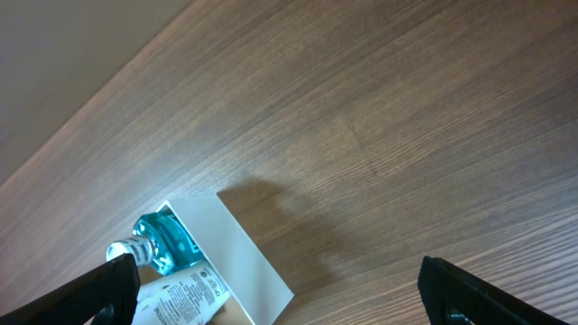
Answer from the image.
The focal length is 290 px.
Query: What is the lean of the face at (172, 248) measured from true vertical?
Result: 14 degrees
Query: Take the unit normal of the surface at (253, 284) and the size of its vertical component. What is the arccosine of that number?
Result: 89 degrees
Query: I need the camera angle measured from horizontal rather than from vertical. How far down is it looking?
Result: 70 degrees
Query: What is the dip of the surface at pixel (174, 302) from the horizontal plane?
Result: 79 degrees
